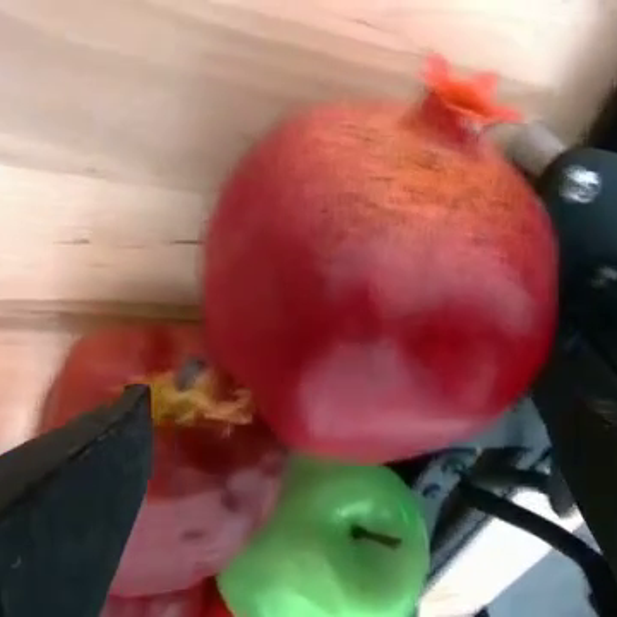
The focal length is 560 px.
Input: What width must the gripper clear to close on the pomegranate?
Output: 7.7 centimetres
